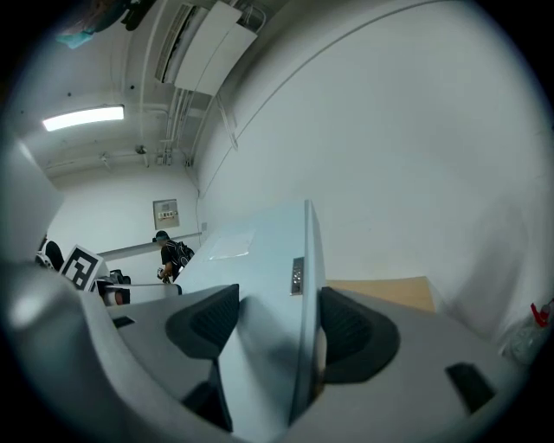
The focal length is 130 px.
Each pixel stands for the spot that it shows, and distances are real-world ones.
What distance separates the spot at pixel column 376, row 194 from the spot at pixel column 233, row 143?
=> Approximately 136.7 cm.
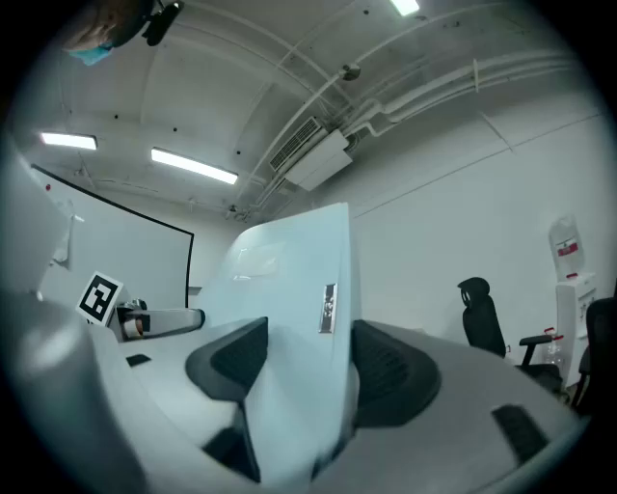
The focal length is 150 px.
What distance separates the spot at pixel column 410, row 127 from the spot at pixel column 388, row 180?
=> Approximately 81.5 cm.
